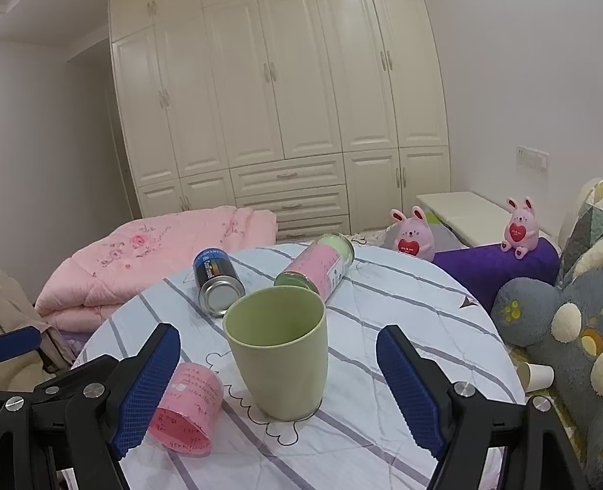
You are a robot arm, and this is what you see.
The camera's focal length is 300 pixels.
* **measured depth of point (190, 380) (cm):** 22
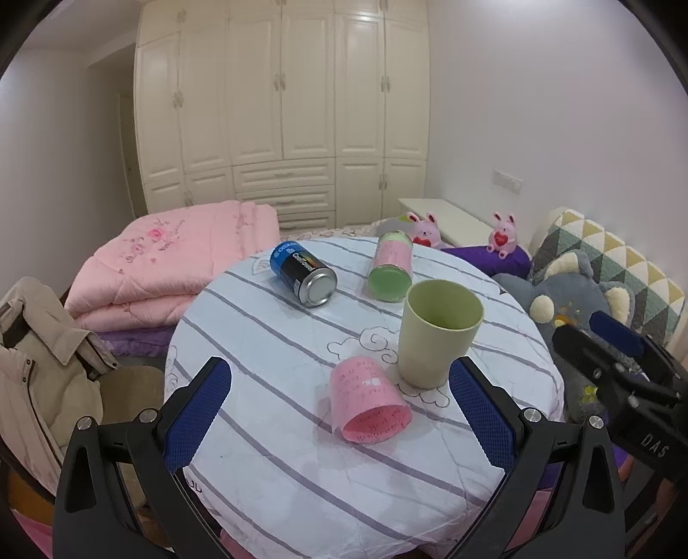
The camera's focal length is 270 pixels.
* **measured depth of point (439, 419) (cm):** 23
